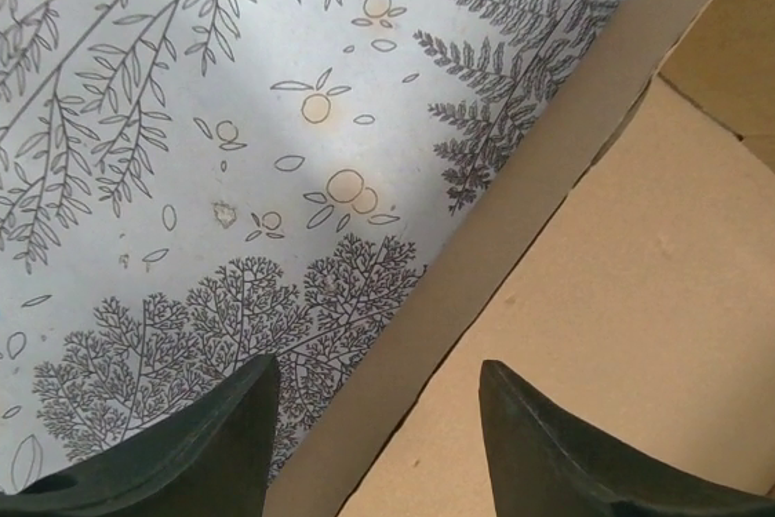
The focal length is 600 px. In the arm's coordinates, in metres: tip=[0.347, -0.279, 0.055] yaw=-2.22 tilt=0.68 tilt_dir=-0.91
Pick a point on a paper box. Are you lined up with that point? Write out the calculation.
Paper box: at (706, 261)
Spot straight below the gripper: (354, 319)
Offset right in the image ≈ 0.124 m
Offset up in the image ≈ 0.017 m
Image right, in the arm's axes = (cos(yaw), sin(yaw)) = (cos(-2.22), sin(-2.22)) = (-0.605, -0.797)
Image up, in the arm's axes = (-sin(yaw), cos(yaw)) = (0.797, -0.605)
Move = offset right × image right + offset up × image up = 0.124 × (-0.605, -0.797) + 0.017 × (0.797, -0.605) = (-0.061, -0.109) m
New position = tip + move = (0.347, -0.279) + (-0.061, -0.109) = (0.286, -0.388) m
Length of the move = √((-0.061)² + (-0.109)²) = 0.125 m
Lined up (within 0.02 m)? 0.125 ≥ 0.02, so no
